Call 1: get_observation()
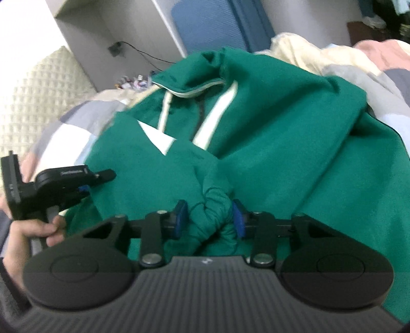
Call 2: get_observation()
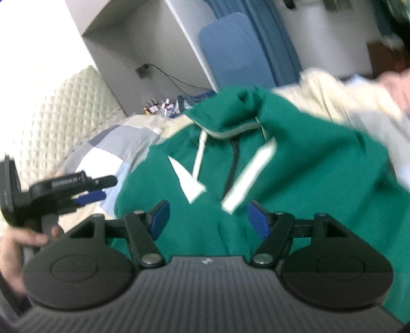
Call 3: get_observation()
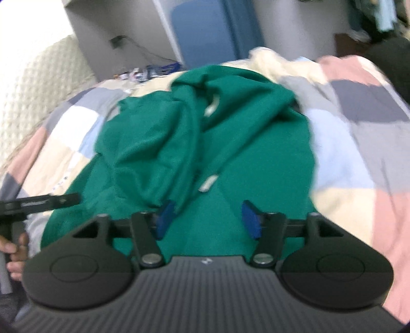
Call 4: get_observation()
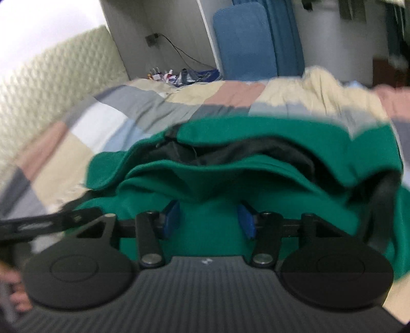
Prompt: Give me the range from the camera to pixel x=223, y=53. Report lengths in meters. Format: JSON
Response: {"estimate_m": 1.122}

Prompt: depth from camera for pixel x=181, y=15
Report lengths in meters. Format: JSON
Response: {"estimate_m": 1.023}

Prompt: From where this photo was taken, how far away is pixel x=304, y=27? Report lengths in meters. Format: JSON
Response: {"estimate_m": 1.368}

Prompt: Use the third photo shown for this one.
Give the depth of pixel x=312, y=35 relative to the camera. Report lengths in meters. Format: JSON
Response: {"estimate_m": 1.495}

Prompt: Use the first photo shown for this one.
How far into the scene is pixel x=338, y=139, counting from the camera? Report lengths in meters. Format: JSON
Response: {"estimate_m": 0.144}

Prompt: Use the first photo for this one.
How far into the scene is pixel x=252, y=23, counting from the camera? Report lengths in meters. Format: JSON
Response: {"estimate_m": 1.395}

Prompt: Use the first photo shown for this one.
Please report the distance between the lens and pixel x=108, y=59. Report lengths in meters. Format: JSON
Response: {"estimate_m": 1.081}

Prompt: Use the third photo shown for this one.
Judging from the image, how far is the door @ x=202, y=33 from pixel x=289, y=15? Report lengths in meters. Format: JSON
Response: {"estimate_m": 1.137}

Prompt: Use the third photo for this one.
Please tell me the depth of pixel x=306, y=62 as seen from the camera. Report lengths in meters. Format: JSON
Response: {"estimate_m": 0.494}

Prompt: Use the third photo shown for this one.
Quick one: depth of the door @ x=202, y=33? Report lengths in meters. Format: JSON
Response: {"estimate_m": 1.087}

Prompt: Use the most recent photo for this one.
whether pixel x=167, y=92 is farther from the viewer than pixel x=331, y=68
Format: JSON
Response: {"estimate": false}

